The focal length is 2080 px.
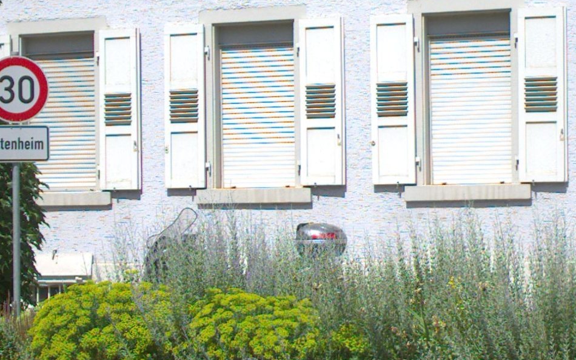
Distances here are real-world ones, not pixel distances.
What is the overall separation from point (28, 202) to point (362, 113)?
205 inches

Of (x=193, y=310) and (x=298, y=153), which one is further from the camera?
(x=298, y=153)

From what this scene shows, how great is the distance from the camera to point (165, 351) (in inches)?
652

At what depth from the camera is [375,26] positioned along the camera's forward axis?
76.1 ft

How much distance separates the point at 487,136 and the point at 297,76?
7.83 feet

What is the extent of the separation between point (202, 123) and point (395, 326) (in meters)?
8.58

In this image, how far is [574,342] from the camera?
14780 millimetres

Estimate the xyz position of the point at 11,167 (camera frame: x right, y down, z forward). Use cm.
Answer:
(-247, -11, 1862)

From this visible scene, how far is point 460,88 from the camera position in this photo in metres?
23.0

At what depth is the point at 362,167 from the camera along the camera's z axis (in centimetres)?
2325

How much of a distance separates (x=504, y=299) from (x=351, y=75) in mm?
8344

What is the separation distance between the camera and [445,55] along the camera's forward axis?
23.0 metres

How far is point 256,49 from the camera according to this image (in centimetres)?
2400

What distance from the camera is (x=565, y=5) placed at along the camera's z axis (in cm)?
2234

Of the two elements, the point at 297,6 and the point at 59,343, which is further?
the point at 297,6

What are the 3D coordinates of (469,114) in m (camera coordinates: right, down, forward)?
(2.01, -0.72, 22.95)

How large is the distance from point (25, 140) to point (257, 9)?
5793mm

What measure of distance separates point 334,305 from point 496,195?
281 inches

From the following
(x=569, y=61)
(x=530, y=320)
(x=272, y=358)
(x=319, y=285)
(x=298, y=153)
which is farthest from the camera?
(x=298, y=153)

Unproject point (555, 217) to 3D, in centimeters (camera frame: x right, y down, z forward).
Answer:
(288, 40, 2239)

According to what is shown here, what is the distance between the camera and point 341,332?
15.9m

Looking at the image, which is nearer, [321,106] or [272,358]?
[272,358]

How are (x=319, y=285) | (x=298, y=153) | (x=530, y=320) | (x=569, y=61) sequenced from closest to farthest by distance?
(x=530, y=320)
(x=319, y=285)
(x=569, y=61)
(x=298, y=153)
